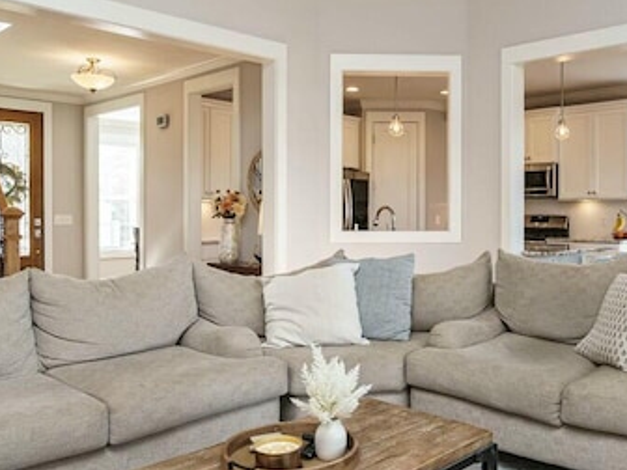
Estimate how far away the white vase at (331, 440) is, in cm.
187.5
